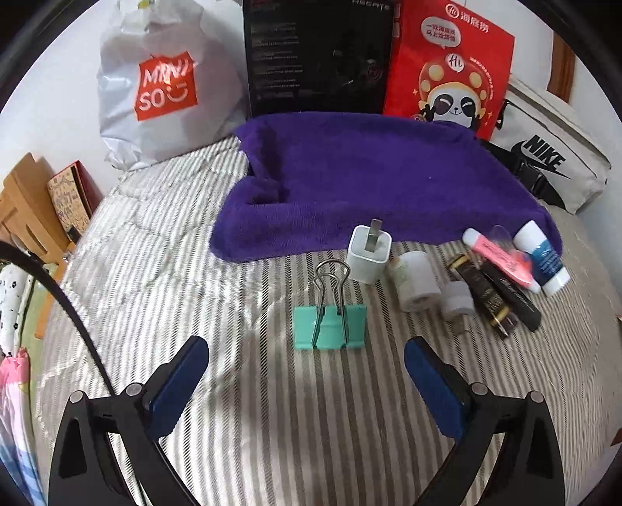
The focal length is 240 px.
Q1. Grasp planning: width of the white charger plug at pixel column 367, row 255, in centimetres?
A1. roughly 2.7cm

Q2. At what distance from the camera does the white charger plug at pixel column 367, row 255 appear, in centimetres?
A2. roughly 14.6cm

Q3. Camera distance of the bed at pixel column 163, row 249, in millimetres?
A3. roughly 186mm

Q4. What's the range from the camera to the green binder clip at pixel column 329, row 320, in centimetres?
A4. roughly 13.5cm

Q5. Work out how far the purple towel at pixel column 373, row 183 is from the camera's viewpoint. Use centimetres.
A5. roughly 22.6cm

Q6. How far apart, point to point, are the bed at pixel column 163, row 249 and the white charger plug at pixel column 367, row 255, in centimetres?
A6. roughly 17.2cm

